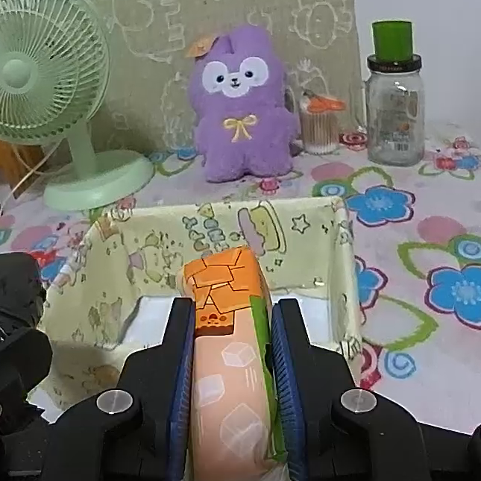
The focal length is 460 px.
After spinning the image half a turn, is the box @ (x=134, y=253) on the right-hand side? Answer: yes
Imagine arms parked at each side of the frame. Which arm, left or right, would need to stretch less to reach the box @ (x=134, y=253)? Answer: left
